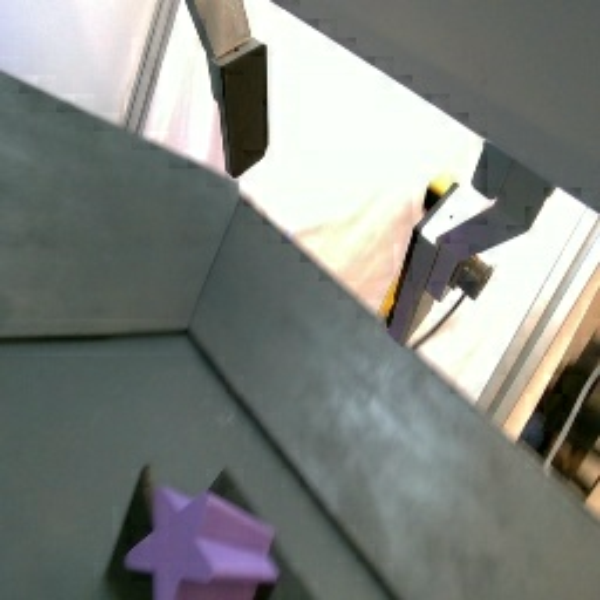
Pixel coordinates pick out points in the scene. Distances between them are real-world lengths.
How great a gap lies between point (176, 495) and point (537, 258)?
0.528 meters

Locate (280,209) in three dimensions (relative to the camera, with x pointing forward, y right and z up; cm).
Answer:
(69.7, -2.4, 13.2)

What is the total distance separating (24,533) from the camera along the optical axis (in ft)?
0.814

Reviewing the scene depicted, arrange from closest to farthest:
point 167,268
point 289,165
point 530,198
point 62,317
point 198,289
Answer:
point 530,198, point 62,317, point 167,268, point 198,289, point 289,165

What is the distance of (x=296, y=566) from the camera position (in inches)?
13.65

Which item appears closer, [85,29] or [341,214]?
[341,214]

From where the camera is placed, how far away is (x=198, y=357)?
1.696ft

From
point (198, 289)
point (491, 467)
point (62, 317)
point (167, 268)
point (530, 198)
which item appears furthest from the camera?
point (198, 289)

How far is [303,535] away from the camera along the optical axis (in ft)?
1.244

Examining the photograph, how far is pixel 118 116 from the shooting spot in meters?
0.953

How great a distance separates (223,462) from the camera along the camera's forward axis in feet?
1.296

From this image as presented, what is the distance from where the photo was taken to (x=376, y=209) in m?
0.615

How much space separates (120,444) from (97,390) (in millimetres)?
61

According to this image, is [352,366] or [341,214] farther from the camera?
[341,214]

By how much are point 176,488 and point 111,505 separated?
0.060m

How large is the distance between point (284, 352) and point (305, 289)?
9.0 centimetres

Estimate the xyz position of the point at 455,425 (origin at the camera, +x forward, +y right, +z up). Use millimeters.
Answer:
(453, 202, -114)

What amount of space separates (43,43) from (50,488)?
32.29 inches

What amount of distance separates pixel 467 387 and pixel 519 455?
5.06 inches

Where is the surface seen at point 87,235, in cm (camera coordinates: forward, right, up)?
(42.5, -23.9, 5.9)

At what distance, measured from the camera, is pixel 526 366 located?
47.9 centimetres

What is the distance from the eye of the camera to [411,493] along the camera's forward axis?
1.369 feet

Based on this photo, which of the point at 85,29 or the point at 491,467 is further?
the point at 85,29
